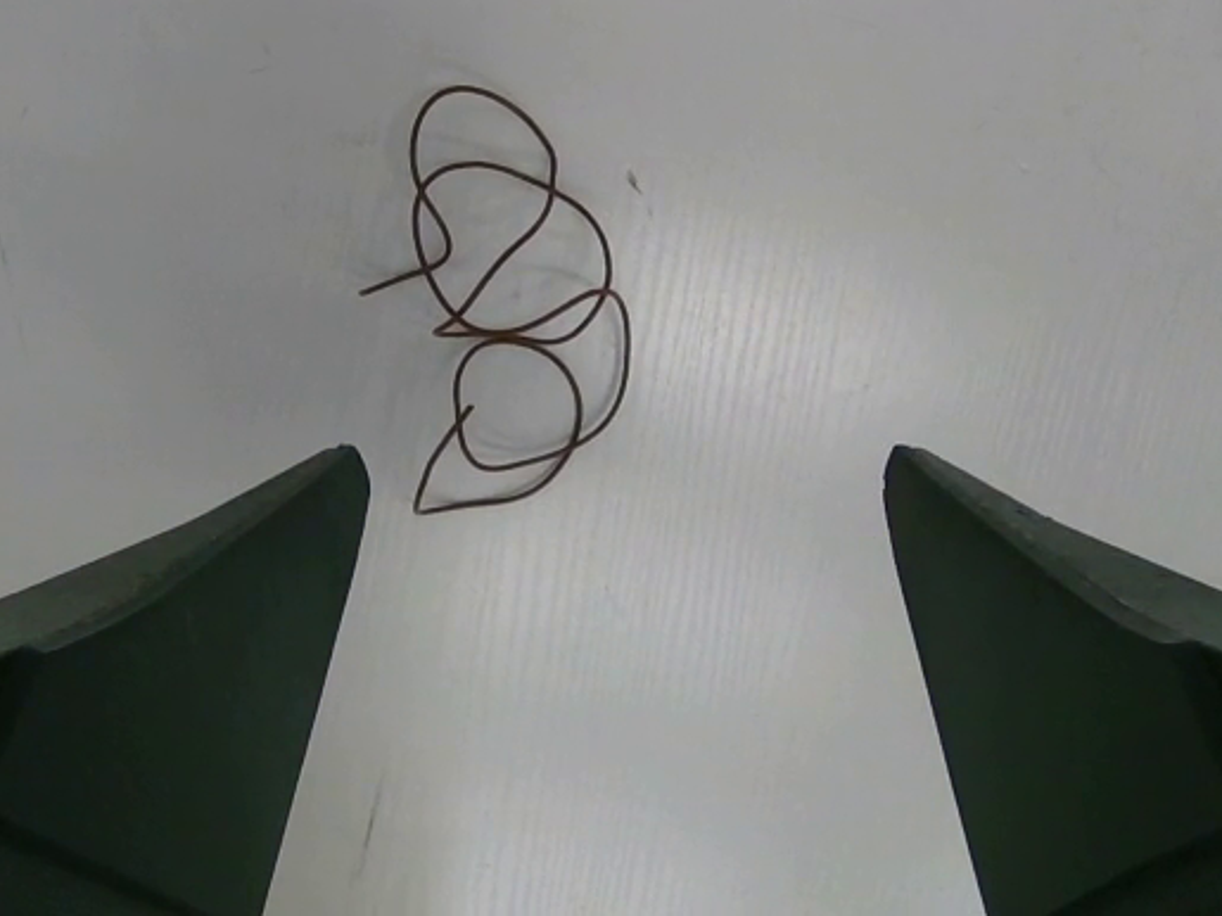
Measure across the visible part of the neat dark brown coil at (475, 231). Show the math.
Real size: about 12.8 cm
Edges: (440, 91), (540, 487)
Size in the image = sqrt((540 - 440)^2 + (487 - 91)^2) = 408 px
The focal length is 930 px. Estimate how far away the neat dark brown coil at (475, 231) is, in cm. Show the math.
Depth = focal length * real size / size in the image = 930 * 12.8 / 408 = 29.2 cm
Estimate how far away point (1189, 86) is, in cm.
31.3
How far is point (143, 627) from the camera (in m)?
0.085
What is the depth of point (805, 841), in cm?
34.2
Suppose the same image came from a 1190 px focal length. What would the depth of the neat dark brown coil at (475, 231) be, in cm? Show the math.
Depth = focal length * real size / size in the image = 1190 * 12.8 / 408 = 37.3 cm
